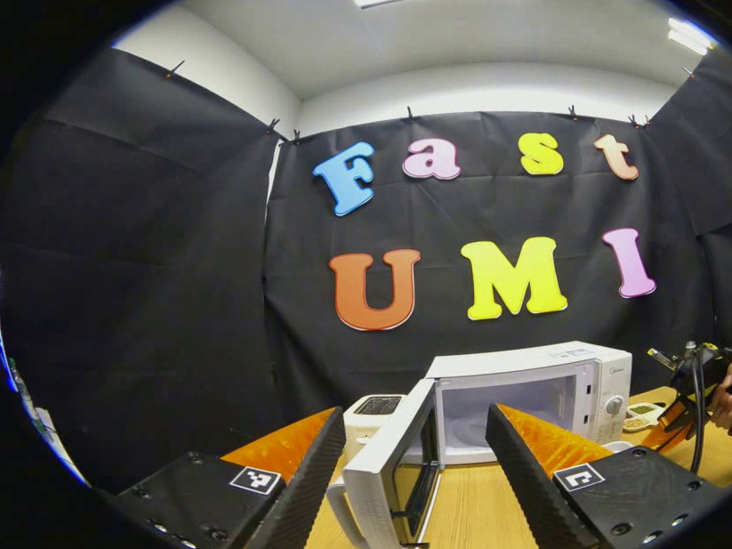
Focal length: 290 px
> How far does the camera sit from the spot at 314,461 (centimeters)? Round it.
9 cm
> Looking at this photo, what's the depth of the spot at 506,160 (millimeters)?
915 mm
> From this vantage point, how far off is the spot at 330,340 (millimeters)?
907 mm
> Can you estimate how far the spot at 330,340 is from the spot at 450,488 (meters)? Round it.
0.64 m
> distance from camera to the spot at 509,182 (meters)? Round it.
0.90 m
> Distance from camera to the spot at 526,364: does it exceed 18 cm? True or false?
true
